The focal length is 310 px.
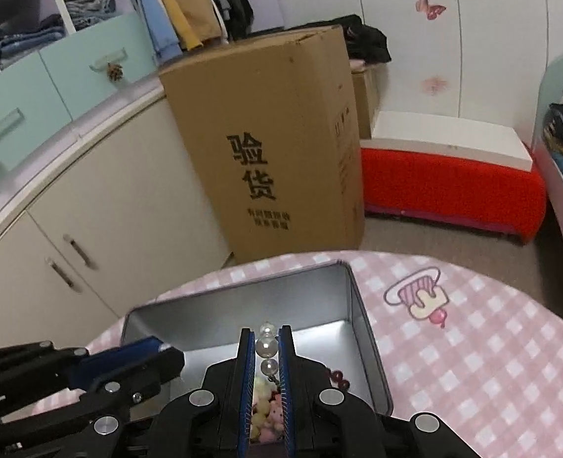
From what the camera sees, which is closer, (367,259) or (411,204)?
(367,259)

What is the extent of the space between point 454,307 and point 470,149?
977mm

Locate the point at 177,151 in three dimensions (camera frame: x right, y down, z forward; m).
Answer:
(-0.314, -0.245, 0.882)

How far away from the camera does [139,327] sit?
17.8 cm

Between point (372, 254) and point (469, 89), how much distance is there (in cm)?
123.8

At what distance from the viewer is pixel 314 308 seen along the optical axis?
0.648ft

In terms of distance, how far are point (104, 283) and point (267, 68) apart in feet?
2.165

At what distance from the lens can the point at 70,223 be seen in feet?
1.941

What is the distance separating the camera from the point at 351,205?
0.983m

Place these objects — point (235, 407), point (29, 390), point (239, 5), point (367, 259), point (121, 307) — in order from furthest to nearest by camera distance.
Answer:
point (239, 5), point (121, 307), point (367, 259), point (29, 390), point (235, 407)

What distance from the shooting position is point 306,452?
5.8 centimetres

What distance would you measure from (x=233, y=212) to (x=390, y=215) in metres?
0.699

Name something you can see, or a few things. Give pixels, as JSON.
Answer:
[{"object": "white pearl necklace", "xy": [267, 346]}]

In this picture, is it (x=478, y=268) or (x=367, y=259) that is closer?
(x=367, y=259)

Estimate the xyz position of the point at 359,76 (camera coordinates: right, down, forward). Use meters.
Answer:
(0.268, -0.522, 0.928)

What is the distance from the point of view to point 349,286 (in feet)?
0.577

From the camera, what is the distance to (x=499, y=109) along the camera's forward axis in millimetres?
1012

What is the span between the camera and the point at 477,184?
94.7cm
